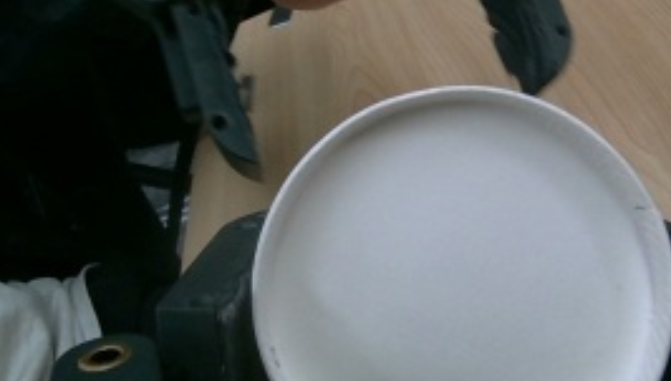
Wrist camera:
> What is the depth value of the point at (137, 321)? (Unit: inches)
I'd say 14.1 in.
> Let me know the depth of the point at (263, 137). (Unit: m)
The depth is 0.379 m.
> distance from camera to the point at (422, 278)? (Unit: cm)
The camera is 7.4 cm from the point at (422, 278).
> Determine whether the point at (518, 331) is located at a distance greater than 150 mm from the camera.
no
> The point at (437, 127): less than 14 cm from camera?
yes
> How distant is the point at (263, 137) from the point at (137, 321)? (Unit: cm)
The distance is about 14.2 cm.
